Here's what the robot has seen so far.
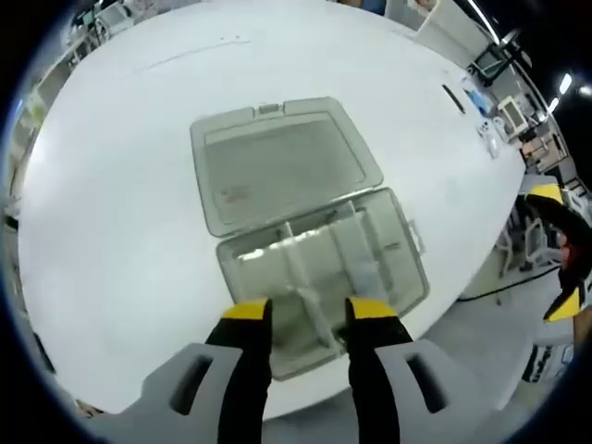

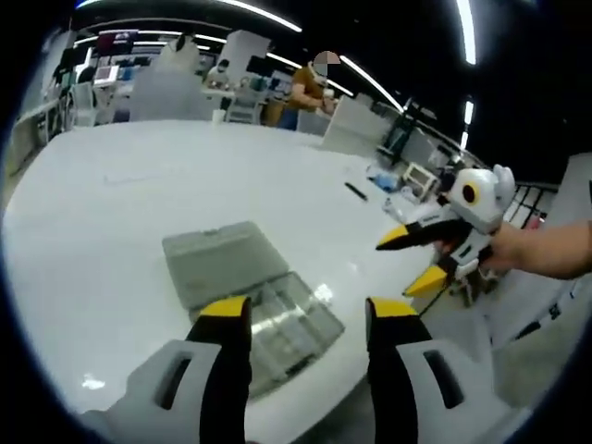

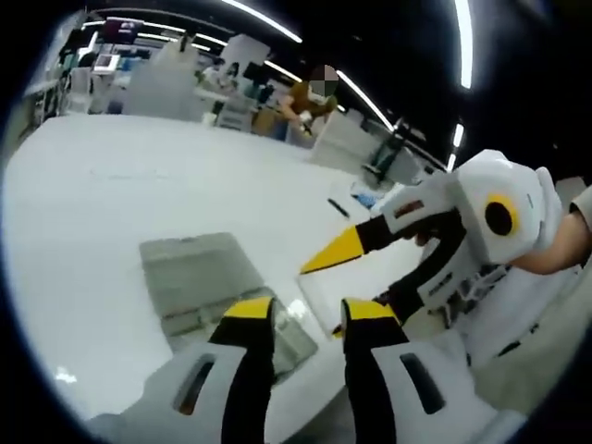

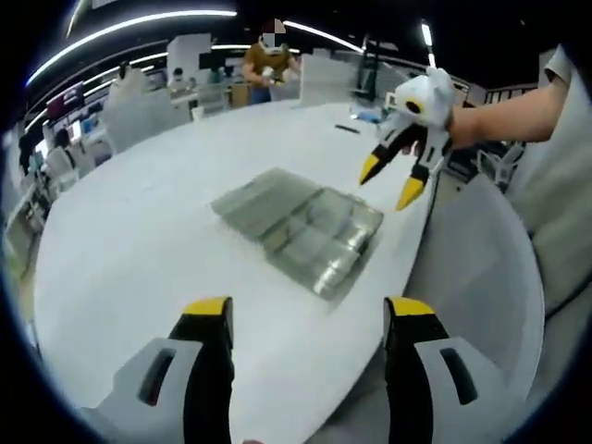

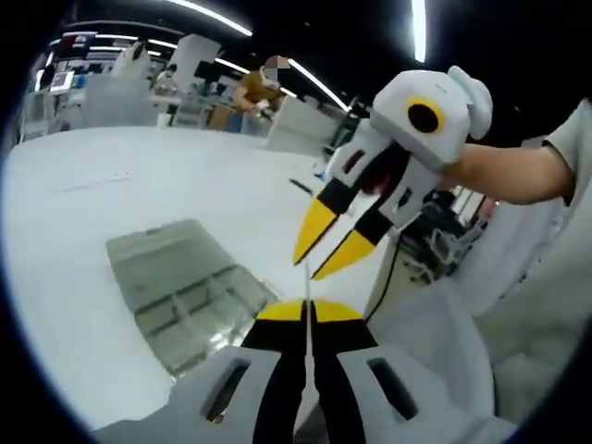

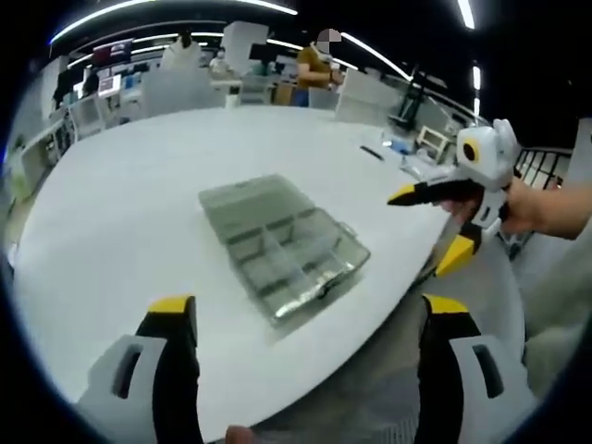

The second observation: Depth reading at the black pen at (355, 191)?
75.6 cm
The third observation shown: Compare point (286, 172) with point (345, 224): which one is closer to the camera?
point (345, 224)
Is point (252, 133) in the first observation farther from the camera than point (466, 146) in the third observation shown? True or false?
false
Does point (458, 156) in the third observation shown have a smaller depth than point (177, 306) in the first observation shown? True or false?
false
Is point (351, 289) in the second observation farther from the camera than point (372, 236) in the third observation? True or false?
true
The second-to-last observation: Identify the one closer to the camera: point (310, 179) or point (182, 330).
point (182, 330)
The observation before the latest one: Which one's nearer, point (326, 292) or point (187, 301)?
point (187, 301)
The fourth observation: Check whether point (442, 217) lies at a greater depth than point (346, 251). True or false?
true
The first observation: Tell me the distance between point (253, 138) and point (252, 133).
0.6 cm
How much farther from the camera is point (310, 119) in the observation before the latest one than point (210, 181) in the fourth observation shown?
97.6 cm
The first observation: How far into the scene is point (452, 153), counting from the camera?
30.1 cm
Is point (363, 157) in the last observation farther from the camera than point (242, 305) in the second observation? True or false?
true
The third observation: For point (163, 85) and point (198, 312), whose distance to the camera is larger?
point (163, 85)
